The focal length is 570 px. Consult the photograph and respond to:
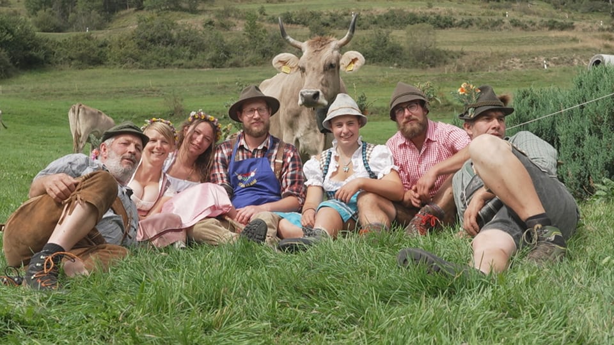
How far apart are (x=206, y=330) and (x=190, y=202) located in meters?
2.39

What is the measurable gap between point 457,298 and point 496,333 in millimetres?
412

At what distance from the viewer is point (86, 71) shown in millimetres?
57719

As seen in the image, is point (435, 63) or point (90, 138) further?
point (435, 63)

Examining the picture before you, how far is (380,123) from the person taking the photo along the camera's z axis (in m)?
31.9

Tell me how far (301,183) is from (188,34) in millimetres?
67706

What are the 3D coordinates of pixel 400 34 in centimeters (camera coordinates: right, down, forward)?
(1222, -1798, 7431)

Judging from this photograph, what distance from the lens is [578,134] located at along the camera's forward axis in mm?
7375

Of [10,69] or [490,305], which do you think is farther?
[10,69]

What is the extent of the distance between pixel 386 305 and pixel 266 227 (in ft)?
6.07

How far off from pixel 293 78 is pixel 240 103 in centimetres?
333

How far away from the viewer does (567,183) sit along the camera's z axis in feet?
24.9

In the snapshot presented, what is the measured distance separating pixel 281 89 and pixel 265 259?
18.2 ft

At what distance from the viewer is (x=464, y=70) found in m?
53.4

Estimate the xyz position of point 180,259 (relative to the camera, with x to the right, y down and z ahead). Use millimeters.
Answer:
(-943, 644, 4234)

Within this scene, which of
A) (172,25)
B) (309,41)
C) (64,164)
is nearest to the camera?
(64,164)

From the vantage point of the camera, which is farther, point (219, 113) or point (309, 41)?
point (219, 113)

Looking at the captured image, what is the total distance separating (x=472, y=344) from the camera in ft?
8.36

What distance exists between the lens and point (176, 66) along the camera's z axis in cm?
6203

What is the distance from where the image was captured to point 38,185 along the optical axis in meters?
4.08

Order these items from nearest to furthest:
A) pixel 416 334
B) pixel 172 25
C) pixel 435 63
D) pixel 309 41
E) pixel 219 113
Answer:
pixel 416 334 → pixel 309 41 → pixel 219 113 → pixel 435 63 → pixel 172 25

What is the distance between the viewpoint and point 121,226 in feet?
14.6

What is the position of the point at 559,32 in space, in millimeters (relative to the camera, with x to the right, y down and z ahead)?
(33405, -18587, 75438)
